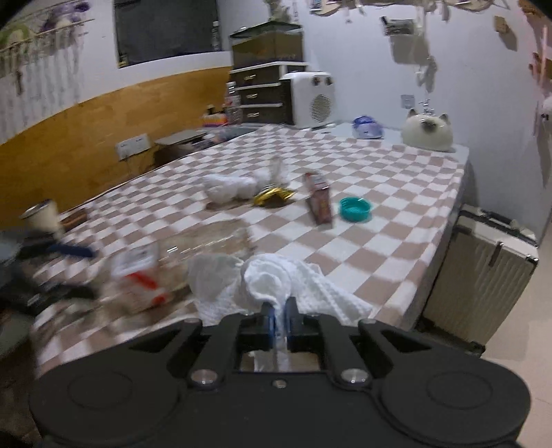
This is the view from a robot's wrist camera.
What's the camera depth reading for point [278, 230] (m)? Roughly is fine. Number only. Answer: 0.37
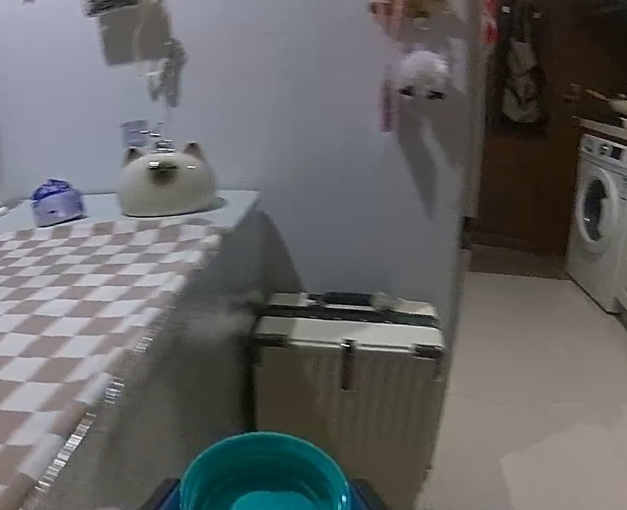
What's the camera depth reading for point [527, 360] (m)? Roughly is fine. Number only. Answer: 1.95
